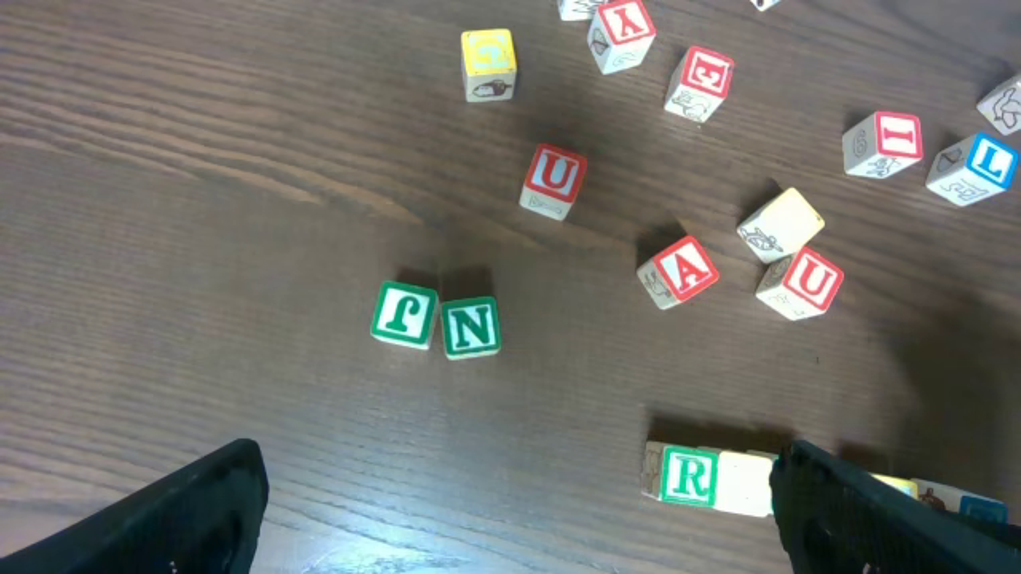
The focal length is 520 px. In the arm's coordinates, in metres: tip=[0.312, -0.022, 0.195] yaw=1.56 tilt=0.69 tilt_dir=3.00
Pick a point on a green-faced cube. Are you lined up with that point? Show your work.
Green-faced cube: pixel (406, 305)
Where the gripper would land if it went straight down: (470, 429)
Offset right in the image ≈ -0.037 m
Offset up in the image ≈ 0.065 m
Image right, in the arm's axes = (cos(yaw), sin(yaw)) = (cos(1.56), sin(1.56)) = (0.011, 1.000)
Image up, in the arm's axes = (-sin(yaw), cos(yaw)) = (-1.000, 0.011)
Move = offset right × image right + offset up × image up = -0.037 × (0.011, 1.000) + 0.065 × (-1.000, 0.011) = (-0.065, -0.036) m
Goal = tip + move = (0.312, -0.022) + (-0.065, -0.036) = (0.247, -0.058) m
Distance to move = √((-0.065)² + (-0.036)²) = 0.074 m
Lined up (within 0.02 m)? 0.074 ≥ 0.02, so no
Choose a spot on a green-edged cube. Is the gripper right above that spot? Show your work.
Green-edged cube: pixel (681, 469)
Where the gripper would land if it went straight down: (470, 429)
Offset right in the image ≈ 0.109 m
Offset up in the image ≈ -0.019 m
Image right, in the arm's axes = (cos(yaw), sin(yaw)) = (cos(1.56), sin(1.56)) = (0.011, 1.000)
Image up, in the arm's axes = (-sin(yaw), cos(yaw)) = (-1.000, 0.011)
Move = offset right × image right + offset up × image up = 0.109 × (0.011, 1.000) + (-0.019) × (-1.000, 0.011) = (0.020, 0.109) m
Goal = tip + move = (0.312, -0.022) + (0.020, 0.109) = (0.332, 0.087) m
Distance to move = √(0.020² + 0.109²) = 0.111 m
Lined up (within 0.02 m)? 0.111 ≥ 0.02, so no
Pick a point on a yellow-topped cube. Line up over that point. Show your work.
Yellow-topped cube: pixel (487, 56)
Where the gripper would land if it went straight down: (470, 429)
Offset right in the image ≈ 0.003 m
Offset up in the image ≈ 0.215 m
Image right, in the arm's axes = (cos(yaw), sin(yaw)) = (cos(1.56), sin(1.56)) = (0.011, 1.000)
Image up, in the arm's axes = (-sin(yaw), cos(yaw)) = (-1.000, 0.011)
Move = offset right × image right + offset up × image up = 0.003 × (0.011, 1.000) + 0.215 × (-1.000, 0.011) = (-0.215, 0.005) m
Goal = tip + move = (0.312, -0.022) + (-0.215, 0.005) = (0.097, -0.017) m
Distance to move = √((-0.215)² + 0.005²) = 0.215 m
Lined up to begin with (within 0.02 m)? 0.215 ≥ 0.02, so no
